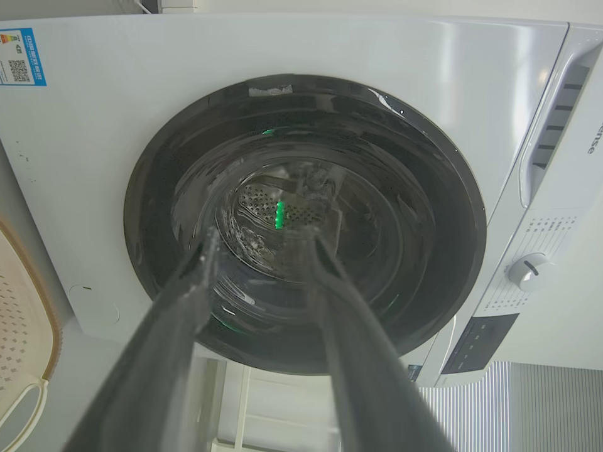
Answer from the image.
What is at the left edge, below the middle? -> A pale basket with holes
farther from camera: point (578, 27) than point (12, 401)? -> No
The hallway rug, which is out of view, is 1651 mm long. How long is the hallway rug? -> 1651 mm
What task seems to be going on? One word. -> Laundry
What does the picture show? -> A gripper's two blurry fingers point at the round, dark door of a white front-loading washing machine, which appears sideways, with part of a basket at the left.
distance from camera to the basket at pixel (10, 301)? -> 40.1 cm
